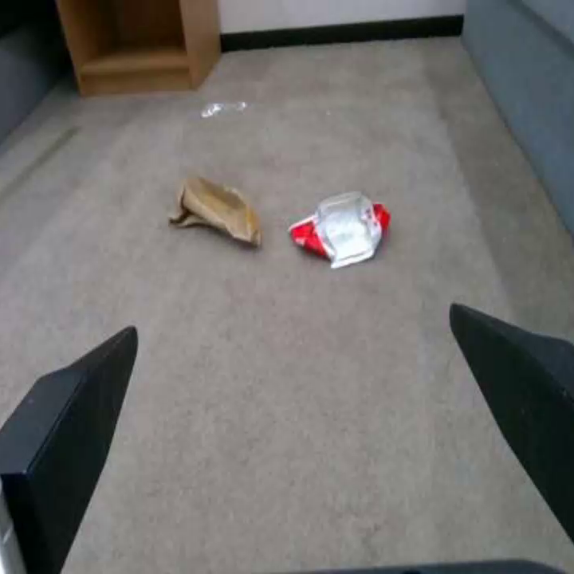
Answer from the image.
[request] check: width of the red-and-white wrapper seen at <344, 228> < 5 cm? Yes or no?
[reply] No
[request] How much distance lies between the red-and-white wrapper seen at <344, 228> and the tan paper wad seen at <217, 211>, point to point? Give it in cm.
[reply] Looks like 20.9 cm.
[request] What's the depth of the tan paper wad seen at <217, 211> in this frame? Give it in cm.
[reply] 65.5 cm.
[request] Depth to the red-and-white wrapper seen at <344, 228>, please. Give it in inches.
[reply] 23.9 in, roughly.
